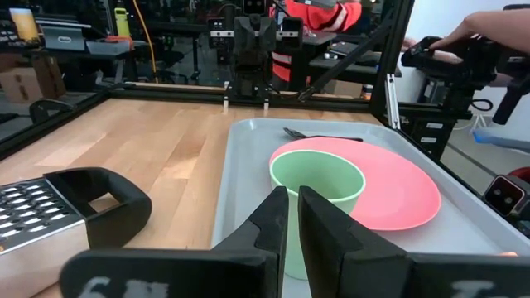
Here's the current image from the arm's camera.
Input: From the wrist cam's point of view, where is the tray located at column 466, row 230 relative to the gripper's aim, horizontally and vertically in centimeters?
Output: right 25.3, down 16.3
Input: In the gripper frame, how far must I translate up or down so I'm aligned with the plate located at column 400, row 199 in centimeters?
Output: down 14.7
Input: How far are the pincers' tips from the cup located at column 313, row 169 in centimeters?
Output: 16.3
